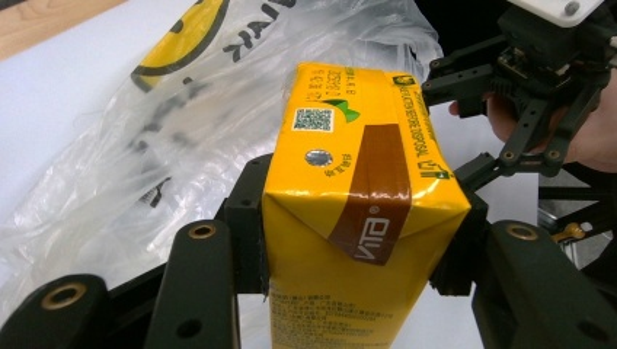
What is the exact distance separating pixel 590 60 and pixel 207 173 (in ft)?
0.88

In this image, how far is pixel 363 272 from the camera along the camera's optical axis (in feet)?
0.27

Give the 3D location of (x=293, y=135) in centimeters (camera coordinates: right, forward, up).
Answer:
(-0.4, 8.4, 1.0)

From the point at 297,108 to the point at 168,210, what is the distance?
0.581 feet

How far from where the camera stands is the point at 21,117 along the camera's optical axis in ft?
0.78

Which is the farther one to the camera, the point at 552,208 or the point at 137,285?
the point at 552,208

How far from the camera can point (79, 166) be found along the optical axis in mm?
189

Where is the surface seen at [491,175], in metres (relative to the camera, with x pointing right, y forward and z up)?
(0.117, 0.201, 0.000)

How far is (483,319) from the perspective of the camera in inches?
2.82

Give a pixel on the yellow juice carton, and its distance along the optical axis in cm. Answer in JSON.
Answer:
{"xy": [357, 218], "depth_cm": 7.1}

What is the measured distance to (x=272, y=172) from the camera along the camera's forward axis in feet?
0.24

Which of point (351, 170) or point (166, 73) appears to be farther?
point (166, 73)

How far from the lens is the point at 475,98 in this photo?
0.24m

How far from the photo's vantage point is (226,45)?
233mm

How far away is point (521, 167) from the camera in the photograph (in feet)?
0.65

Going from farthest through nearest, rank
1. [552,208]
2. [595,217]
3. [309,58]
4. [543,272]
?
[552,208]
[595,217]
[309,58]
[543,272]

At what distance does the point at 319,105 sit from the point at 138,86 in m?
0.17

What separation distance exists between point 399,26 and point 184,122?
221mm
